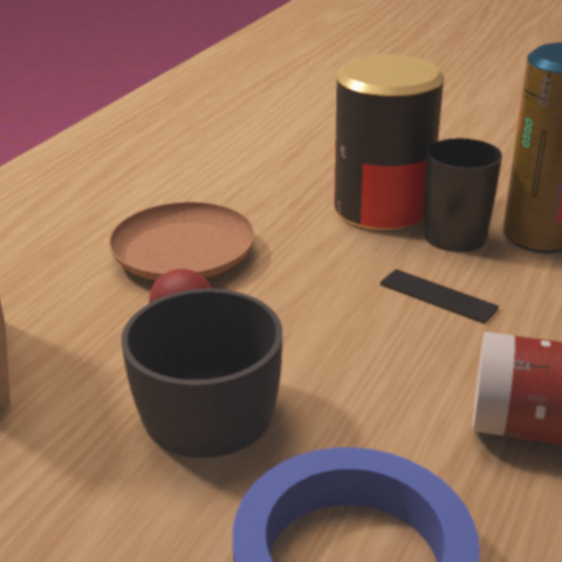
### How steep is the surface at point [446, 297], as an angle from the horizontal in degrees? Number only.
0

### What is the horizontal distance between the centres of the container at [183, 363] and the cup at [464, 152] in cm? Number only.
25.0

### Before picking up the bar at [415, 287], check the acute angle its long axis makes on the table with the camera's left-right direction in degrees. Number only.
37

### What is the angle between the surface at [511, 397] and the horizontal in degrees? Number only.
64

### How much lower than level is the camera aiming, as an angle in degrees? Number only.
33

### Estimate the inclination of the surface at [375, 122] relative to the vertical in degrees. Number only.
0

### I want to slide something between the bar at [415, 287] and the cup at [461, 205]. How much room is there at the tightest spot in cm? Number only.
4.4

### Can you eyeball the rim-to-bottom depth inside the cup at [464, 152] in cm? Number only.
5.8

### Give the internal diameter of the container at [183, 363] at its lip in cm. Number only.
7.7

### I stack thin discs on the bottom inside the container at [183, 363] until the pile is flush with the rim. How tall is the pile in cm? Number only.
5.1

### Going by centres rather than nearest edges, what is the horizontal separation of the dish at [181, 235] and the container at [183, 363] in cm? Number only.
17.0

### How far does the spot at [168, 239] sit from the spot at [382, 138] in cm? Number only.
16.7

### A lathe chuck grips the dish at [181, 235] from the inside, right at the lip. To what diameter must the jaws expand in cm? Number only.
9.9

